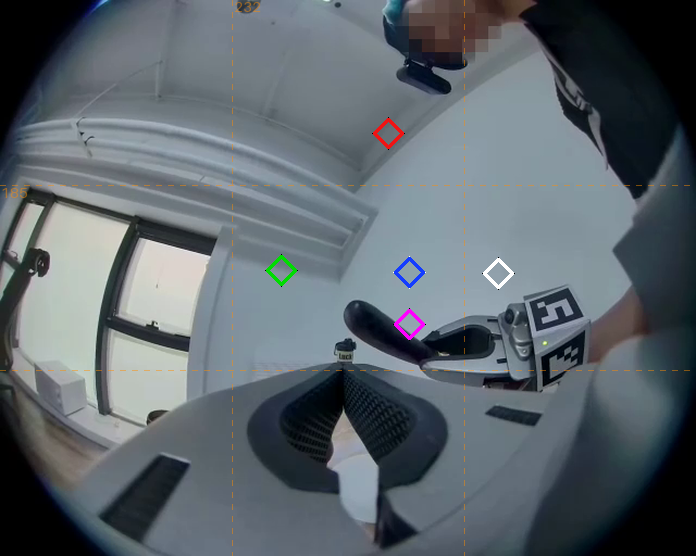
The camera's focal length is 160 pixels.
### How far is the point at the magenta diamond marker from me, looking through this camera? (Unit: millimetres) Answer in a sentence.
Along the camera's viewing axis, the point at the magenta diamond marker is 773 mm out.

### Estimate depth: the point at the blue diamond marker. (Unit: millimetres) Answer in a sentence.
Seen from the camera, the point at the blue diamond marker lies at a depth of 852 mm.

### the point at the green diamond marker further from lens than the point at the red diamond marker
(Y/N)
N

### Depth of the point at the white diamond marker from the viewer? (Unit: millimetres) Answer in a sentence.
In camera coordinates, the point at the white diamond marker has a depth of 478 mm.

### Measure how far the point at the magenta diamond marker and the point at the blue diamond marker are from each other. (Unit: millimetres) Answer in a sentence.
As the crow flies, the point at the magenta diamond marker to the point at the blue diamond marker is 275 mm.

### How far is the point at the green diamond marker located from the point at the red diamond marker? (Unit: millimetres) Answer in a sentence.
The actual distance between the point at the green diamond marker and the point at the red diamond marker is close to 2005 mm.

